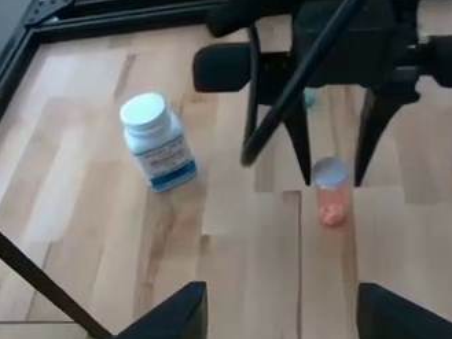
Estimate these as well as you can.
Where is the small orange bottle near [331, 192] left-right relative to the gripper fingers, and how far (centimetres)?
5.5 centimetres to the right.
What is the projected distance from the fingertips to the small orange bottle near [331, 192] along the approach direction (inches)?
8.8 inches.
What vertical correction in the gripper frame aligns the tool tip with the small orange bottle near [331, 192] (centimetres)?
3.7 centimetres down.
